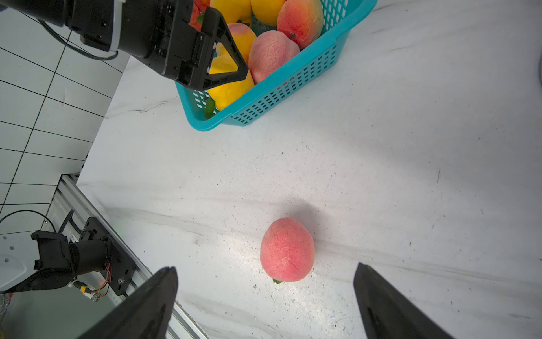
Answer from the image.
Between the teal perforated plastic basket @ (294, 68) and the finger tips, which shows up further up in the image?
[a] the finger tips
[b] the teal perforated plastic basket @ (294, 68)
[b]
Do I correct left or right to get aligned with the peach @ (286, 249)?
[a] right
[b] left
[a]
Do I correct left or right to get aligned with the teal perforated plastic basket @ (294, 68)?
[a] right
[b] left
[a]
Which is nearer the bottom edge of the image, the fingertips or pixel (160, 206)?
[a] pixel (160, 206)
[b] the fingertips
[b]
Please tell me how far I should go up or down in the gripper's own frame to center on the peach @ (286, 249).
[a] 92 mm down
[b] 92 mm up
[a]
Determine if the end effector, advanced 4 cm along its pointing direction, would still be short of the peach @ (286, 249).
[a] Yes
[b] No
[a]
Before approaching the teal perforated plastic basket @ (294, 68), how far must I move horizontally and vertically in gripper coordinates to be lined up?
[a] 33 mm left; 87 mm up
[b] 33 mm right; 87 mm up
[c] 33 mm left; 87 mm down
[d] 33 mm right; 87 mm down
[b]
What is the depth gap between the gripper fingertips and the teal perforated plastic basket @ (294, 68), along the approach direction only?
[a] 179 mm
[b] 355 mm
[a]
